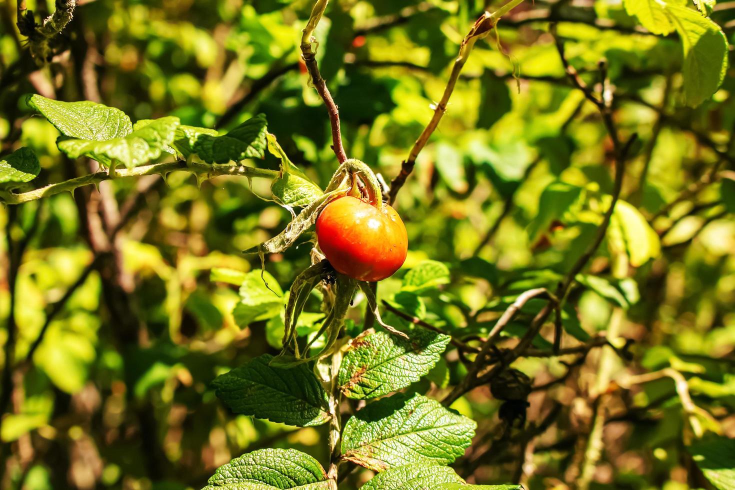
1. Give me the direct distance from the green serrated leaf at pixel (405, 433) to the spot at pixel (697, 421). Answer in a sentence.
The direct distance between the green serrated leaf at pixel (405, 433) and the spot at pixel (697, 421) works out to 5.3 in.
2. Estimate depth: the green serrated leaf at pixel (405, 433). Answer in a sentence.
In camera coordinates, the green serrated leaf at pixel (405, 433) has a depth of 9.6 in.
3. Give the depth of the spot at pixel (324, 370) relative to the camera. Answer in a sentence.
The spot at pixel (324, 370) is at a depth of 9.9 in.
